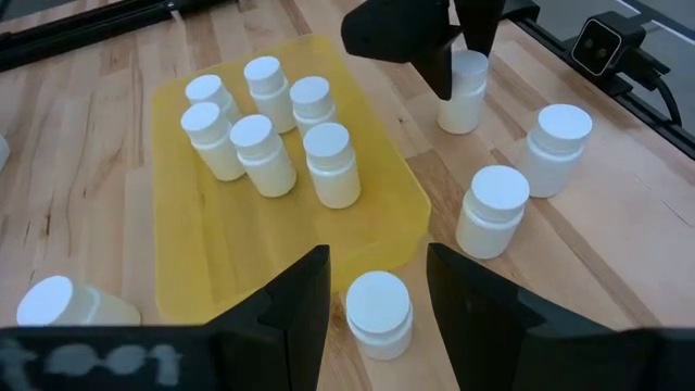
If you stood facing the lens, would the bottle at column 556, row 139 be on your right compared to the round white cap at column 377, row 300? -> no
When the bottle at column 556, row 139 is pulled away from the round white cap at column 377, row 300, which side of the bottle at column 556, row 139 goes last, right or left? -> left
